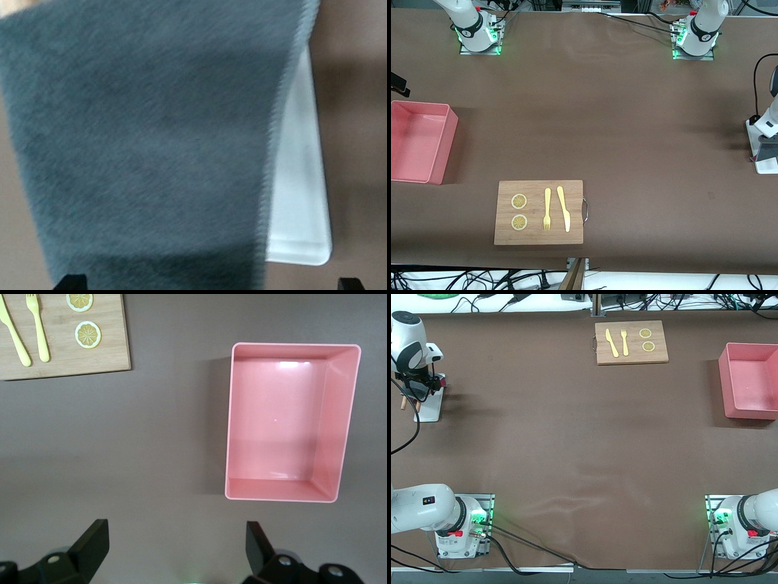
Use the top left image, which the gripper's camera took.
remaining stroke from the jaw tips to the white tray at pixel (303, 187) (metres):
0.109
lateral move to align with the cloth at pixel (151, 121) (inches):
left 0.9
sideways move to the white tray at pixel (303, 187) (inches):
right 2.0
